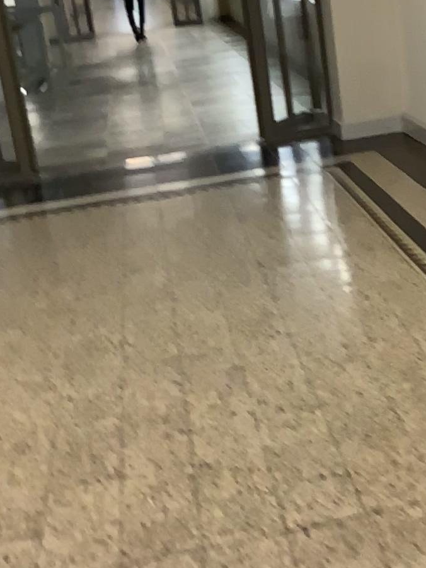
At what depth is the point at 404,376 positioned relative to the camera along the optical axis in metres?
3.17

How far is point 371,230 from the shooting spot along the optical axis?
4.73m

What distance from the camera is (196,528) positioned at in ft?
8.39

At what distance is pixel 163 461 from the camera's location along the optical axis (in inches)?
114

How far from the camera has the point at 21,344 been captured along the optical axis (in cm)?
397

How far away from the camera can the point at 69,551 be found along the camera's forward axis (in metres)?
2.55

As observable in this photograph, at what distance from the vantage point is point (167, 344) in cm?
374

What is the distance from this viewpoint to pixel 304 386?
10.5 ft

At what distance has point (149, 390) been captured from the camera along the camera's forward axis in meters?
3.36
